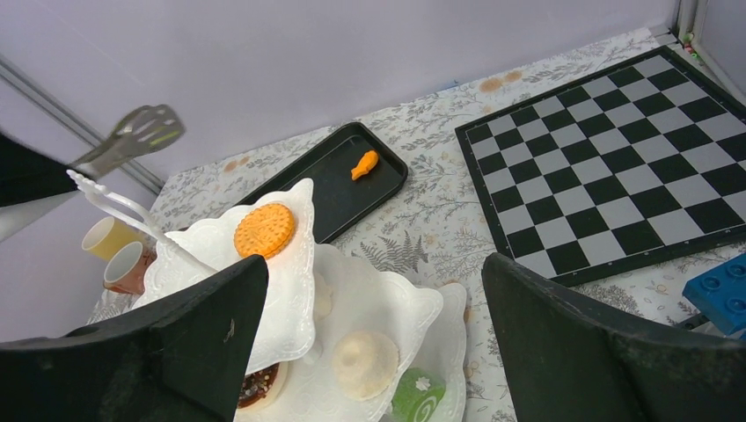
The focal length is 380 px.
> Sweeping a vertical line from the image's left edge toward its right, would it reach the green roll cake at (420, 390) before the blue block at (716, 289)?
Yes
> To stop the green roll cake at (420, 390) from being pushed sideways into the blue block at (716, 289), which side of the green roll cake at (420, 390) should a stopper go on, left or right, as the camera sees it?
Right
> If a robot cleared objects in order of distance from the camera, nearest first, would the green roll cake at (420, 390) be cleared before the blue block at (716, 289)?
No
